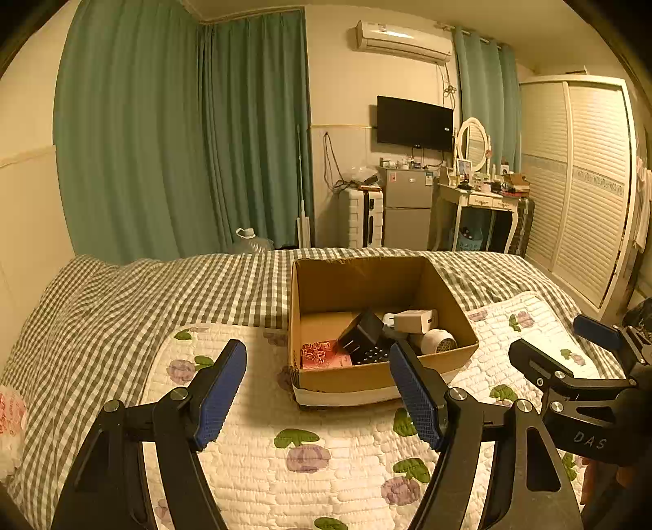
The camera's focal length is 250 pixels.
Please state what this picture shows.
The picture shows a bedroom in which black gripper jaws are positioned around an open cardboard box of small items on a bed.
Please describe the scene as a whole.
An open cardboard box holding several small items rests on a floral quilted cover, which lies over checked bedding, with black gripper arms in the foreground. Behind the bed are green curtains, a white suitcase, a small grey refrigerator and a dressing table with an oval mirror. A television and an air conditioner are mounted on the wall, and a white louvred wardrobe stands on the right.
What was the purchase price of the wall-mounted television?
The photo cannot show its price.
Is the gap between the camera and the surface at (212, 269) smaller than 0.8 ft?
No.
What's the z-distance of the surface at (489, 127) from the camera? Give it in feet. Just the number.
5
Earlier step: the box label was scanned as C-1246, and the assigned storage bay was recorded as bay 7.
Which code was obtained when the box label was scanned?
The scanned code was C-1246.
